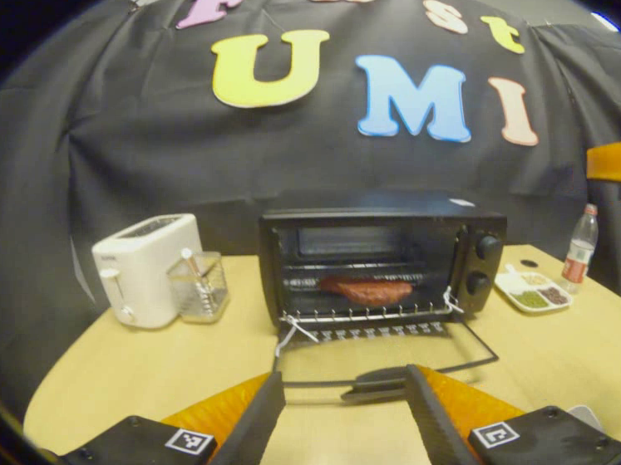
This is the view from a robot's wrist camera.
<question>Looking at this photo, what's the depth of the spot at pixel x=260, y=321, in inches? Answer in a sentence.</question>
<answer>The distance between the lens and the spot at pixel x=260, y=321 is 17 in.</answer>
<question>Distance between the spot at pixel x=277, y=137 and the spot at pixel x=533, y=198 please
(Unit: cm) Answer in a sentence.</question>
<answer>Measured in 3D, the distance from the spot at pixel x=277, y=137 to the spot at pixel x=533, y=198 is 89 cm.</answer>
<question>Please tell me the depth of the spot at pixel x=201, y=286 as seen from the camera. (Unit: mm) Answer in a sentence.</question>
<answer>The camera is separated from the spot at pixel x=201, y=286 by 409 mm.</answer>
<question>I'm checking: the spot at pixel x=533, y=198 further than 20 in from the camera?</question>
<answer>Yes.</answer>
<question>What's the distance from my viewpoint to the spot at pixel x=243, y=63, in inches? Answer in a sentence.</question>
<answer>In camera coordinates, the spot at pixel x=243, y=63 has a depth of 24 in.</answer>
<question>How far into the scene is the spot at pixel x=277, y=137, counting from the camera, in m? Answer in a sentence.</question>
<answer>Measured from the camera, the spot at pixel x=277, y=137 is 0.67 m away.</answer>
